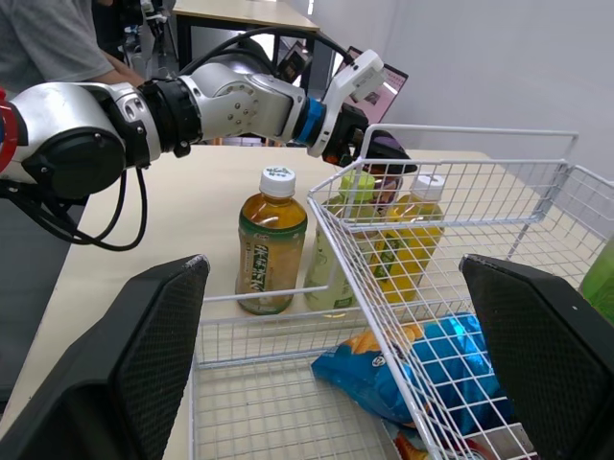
Prompt: Is the spot at (279, 433) at a shallower depth than the green label near (270, 254)?
Response: yep

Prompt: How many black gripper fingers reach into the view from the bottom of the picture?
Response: There are two black gripper fingers.

Prompt: How long would a straight line from the spot at (85, 94) to the spot at (63, 64) be? Measure in inches. Leave out the unit.
Response: 30.6

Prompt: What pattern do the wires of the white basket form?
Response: A grid

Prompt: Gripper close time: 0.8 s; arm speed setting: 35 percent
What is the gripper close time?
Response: The gripper close time is 0.8 s.

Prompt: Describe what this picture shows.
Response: A robot arm reaches over a table toward drink bottles standing behind a white wire basket that holds a shiny blue packet, with two black gripper fingers in the foreground.

